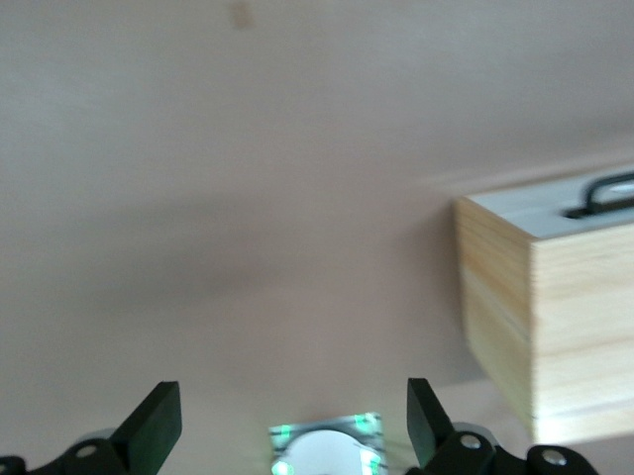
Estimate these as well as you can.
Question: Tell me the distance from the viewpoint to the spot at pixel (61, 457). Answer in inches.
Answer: 3.9

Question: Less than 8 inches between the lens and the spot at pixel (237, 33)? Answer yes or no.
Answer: No.

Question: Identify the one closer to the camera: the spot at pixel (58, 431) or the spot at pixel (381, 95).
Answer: spot at pixel (381, 95)

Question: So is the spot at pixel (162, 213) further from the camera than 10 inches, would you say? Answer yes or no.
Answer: Yes.

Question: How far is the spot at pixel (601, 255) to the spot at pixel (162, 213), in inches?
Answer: 20.6

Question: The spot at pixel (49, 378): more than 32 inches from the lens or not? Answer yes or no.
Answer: No.

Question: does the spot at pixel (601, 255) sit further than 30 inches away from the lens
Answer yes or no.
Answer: No.

